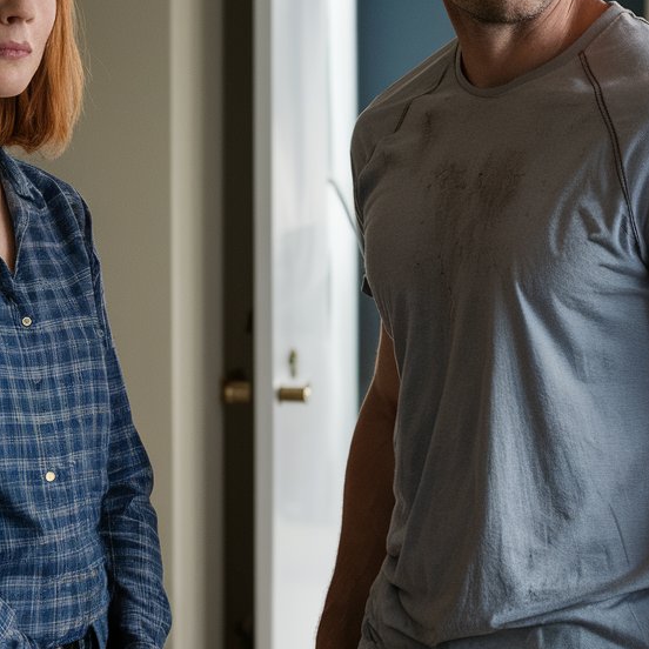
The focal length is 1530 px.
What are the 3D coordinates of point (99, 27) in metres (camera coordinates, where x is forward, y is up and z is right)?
(2.90, 0.57, -0.43)

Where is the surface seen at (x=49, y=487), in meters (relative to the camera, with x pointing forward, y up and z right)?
(1.40, -0.15, -0.25)

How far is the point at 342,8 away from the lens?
3948 mm

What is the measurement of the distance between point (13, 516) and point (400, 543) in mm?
348

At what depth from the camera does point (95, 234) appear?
115 inches

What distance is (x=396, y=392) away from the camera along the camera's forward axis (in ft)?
5.10

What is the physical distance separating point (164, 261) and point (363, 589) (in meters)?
1.44

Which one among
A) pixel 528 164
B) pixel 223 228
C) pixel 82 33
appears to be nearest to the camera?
pixel 528 164

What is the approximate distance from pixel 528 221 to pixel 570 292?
68 millimetres

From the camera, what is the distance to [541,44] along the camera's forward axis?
1.34 metres

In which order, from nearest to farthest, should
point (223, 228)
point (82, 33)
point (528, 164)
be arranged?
point (528, 164) < point (82, 33) < point (223, 228)

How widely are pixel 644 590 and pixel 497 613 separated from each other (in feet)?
0.39

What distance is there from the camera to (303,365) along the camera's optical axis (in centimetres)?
313

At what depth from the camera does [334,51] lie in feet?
12.8

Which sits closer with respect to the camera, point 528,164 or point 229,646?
point 528,164

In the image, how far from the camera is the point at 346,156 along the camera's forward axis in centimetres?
400

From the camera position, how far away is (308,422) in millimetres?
3171

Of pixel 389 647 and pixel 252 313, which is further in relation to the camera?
pixel 252 313

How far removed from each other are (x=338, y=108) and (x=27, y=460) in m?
2.64

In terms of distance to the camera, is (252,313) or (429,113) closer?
(429,113)

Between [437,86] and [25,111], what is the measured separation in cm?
43

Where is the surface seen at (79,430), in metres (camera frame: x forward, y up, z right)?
(1.46, -0.10, -0.23)

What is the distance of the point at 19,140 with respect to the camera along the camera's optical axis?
1580mm
